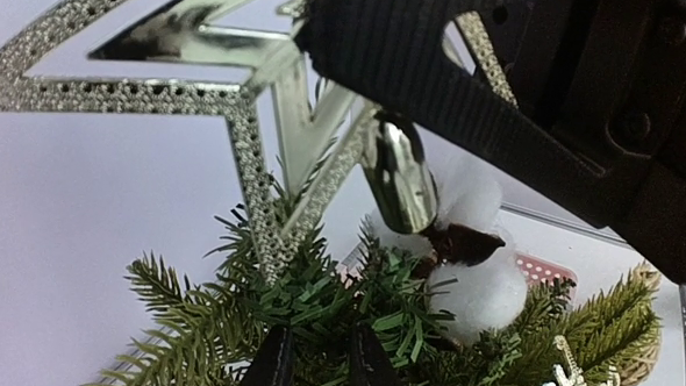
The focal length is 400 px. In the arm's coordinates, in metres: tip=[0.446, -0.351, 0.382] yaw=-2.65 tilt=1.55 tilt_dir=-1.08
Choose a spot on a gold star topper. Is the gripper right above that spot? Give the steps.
Gold star topper: pixel (178, 33)
Where the gripper would land: (323, 340)
Error right in the picture ≈ -0.022 m
Error up in the picture ≈ 0.001 m
Picture right, in the arm's axes = (cos(yaw), sin(yaw)) = (cos(-2.65), sin(-2.65)) = (-0.882, -0.472)
Picture up, in the arm's axes = (-sin(yaw), cos(yaw)) = (0.472, -0.882)
Move = error right * picture right + error up * picture up = -0.022 * (-0.882, -0.472) + 0.001 * (0.472, -0.882) = (0.020, 0.010) m
Goal = tip + move = (0.446, -0.351) + (0.020, 0.010) = (0.466, -0.341) m
Distance to move = sqrt(0.020^2 + 0.010^2) = 0.022 m
Lined up (within 0.02 m)? 0.022 >= 0.02, so no
